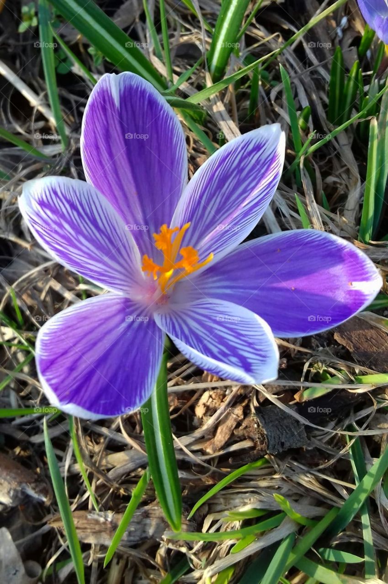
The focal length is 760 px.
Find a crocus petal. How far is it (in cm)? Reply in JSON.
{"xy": [291, 280], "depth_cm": 16.4}
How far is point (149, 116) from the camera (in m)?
0.165
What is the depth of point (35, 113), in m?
0.220
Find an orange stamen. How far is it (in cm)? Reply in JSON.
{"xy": [169, 258], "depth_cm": 16.6}
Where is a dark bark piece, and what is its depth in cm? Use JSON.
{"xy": [281, 430], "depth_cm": 18.0}
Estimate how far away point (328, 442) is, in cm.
18.7
